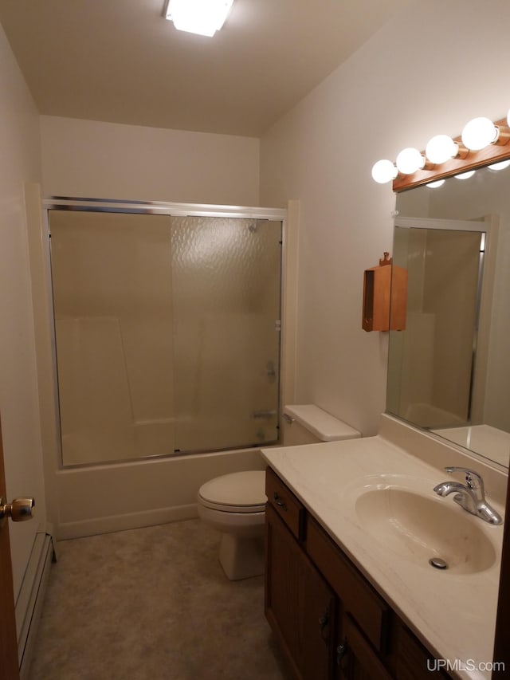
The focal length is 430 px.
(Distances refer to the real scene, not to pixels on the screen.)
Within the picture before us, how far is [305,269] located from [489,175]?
1323mm

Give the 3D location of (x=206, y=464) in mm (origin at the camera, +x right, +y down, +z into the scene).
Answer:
(-312, 804, 2750)

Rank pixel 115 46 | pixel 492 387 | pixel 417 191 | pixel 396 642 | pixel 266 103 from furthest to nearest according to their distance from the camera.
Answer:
pixel 266 103
pixel 115 46
pixel 417 191
pixel 492 387
pixel 396 642

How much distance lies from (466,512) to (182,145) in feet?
9.39

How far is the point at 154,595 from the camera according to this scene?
6.69 ft

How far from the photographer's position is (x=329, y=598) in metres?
1.20

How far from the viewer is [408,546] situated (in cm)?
129

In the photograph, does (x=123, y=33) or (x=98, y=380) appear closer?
(x=123, y=33)

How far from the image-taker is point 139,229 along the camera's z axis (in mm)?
2873

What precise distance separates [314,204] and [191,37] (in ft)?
3.25

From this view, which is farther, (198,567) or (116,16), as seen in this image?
(198,567)

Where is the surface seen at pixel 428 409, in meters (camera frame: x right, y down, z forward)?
(0.66, 0.26, 1.61)

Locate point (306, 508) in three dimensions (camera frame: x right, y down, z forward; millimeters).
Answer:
(160, 525, 1327)

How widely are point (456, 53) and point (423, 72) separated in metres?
0.16

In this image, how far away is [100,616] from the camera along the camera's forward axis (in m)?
1.91

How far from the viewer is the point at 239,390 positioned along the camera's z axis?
296 cm

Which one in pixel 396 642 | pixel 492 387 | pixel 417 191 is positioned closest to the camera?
pixel 396 642

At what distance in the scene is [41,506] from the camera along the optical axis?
7.52 ft

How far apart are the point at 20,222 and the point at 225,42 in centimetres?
128

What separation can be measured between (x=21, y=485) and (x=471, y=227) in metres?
2.05

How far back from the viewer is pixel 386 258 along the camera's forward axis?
1.79 m

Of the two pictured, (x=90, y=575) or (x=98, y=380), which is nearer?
(x=90, y=575)

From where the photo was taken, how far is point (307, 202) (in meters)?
2.48
